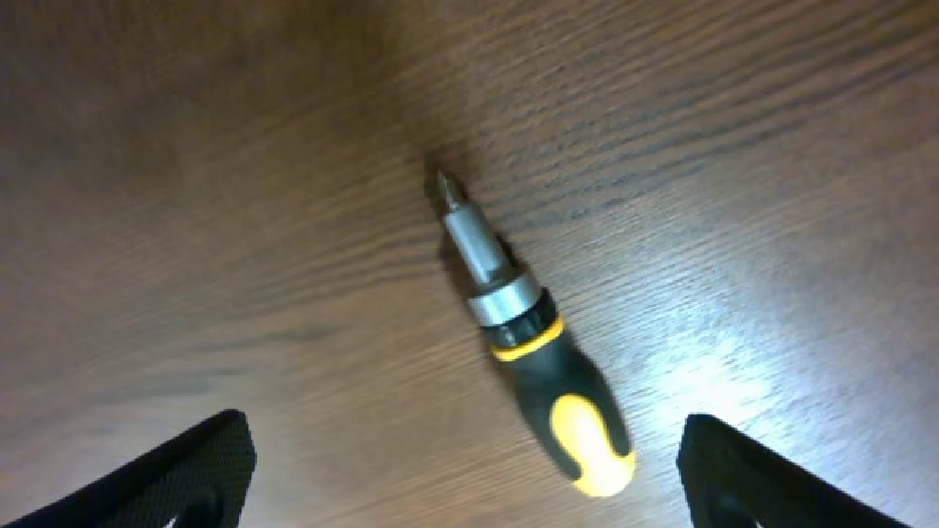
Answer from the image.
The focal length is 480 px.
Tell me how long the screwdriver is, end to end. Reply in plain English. My estimate is 0.121m.
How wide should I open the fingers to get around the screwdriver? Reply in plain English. I'd put it at 0.024m.
